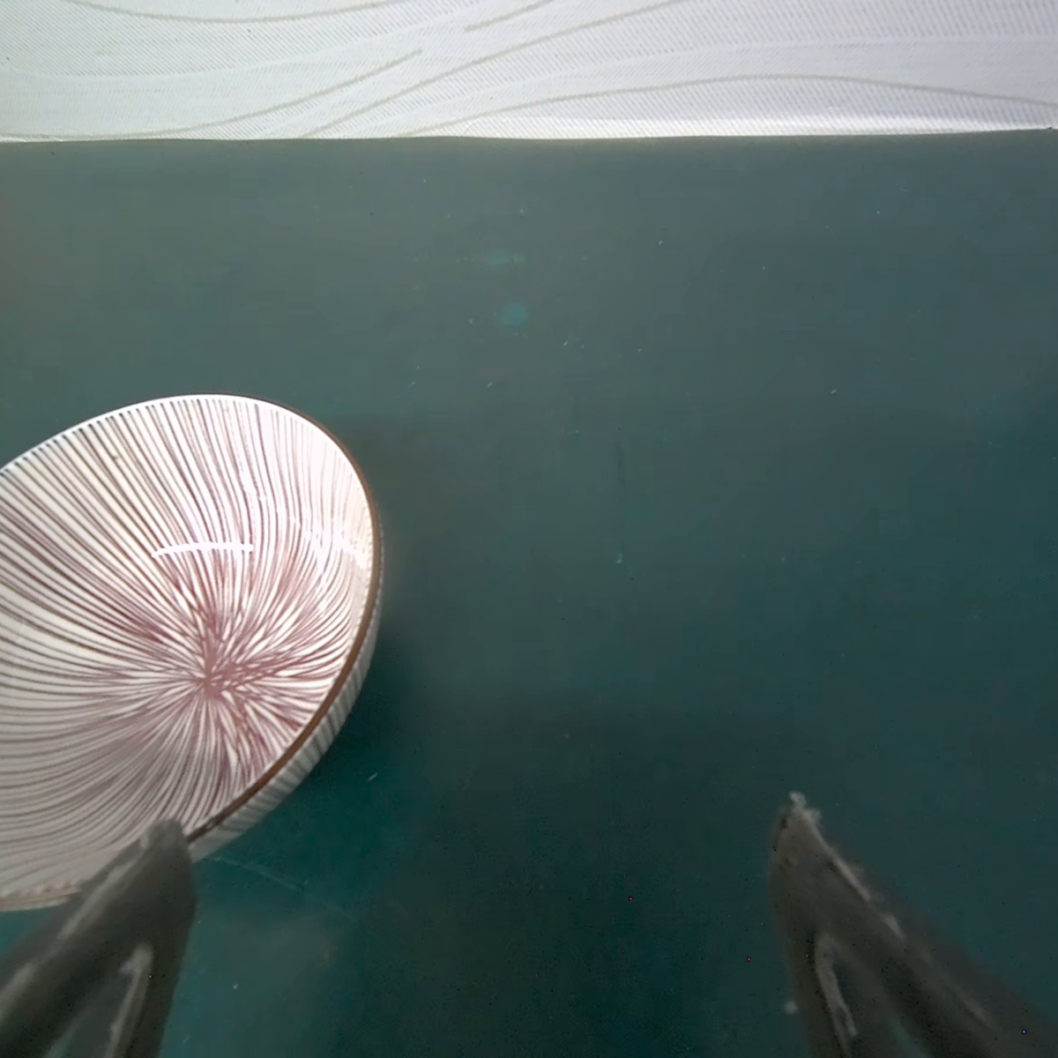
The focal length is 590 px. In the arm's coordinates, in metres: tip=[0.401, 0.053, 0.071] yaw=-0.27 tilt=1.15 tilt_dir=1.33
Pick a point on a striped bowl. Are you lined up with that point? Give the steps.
Striped bowl: at (105, 641)
Where the gripper would land if lowered vertically: (490, 916)
Error right in the picture ≈ -0.117 m
Error up in the picture ≈ 0.066 m
Picture right, in the arm's axes = (cos(yaw), sin(yaw)) = (cos(-0.27), sin(-0.27)) = (0.964, -0.267)
Picture up, in the arm's axes = (-sin(yaw), cos(yaw)) = (0.267, 0.964)
Move = error right × picture right + error up × picture up = -0.117 × (0.964, -0.267) + 0.066 × (0.267, 0.964) = (-0.095, 0.095) m
Goal = tip + move = (0.401, 0.053) + (-0.095, 0.095) = (0.306, 0.148) m
Length of the move = √((-0.095)² + 0.095²) = 0.134 m
Lined up (within 0.02 m)? 0.134 ≥ 0.02, so no
